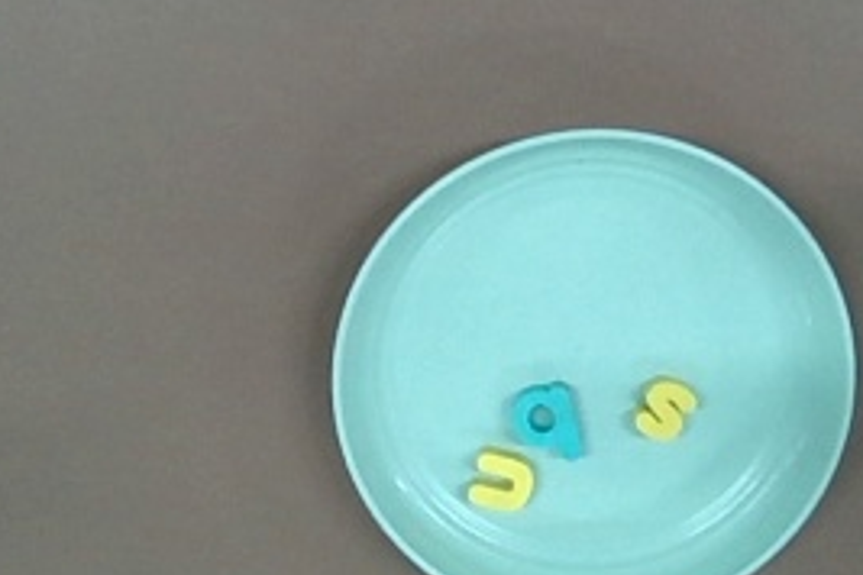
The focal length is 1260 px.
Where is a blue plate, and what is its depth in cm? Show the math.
Position in the image: (599, 263)
Edge pixels: (334, 377), (851, 377)
Span in pixels = 851 - 334 = 517 px
Actual span ≈ 19.7 cm
Distance = focal length × actual span / span in pixels = 1260 × 19.7 / 517 = 48.0 cm
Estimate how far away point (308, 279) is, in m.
0.494
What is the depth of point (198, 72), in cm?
47.8
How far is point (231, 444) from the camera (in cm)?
50.7
